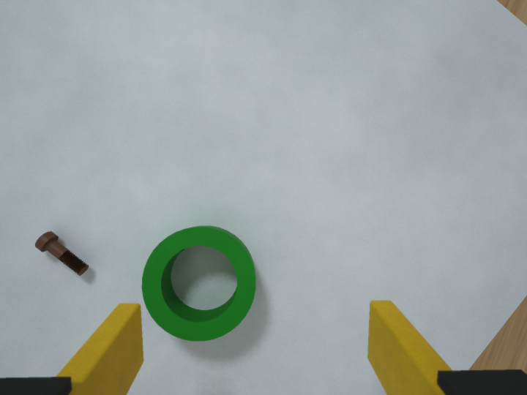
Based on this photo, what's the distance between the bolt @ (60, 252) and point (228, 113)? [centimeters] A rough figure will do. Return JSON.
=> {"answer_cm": 10}
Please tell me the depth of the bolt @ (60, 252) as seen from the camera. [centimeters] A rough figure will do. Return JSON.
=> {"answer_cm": 16}
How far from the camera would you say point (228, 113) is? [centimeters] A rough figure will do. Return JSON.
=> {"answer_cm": 17}
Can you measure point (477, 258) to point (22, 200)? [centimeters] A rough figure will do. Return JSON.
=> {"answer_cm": 22}
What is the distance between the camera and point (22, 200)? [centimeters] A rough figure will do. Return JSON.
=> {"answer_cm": 17}
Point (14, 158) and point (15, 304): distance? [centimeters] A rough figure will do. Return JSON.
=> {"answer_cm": 7}
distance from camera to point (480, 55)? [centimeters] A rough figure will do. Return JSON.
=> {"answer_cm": 18}
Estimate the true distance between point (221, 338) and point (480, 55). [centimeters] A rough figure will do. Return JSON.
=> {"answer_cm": 19}
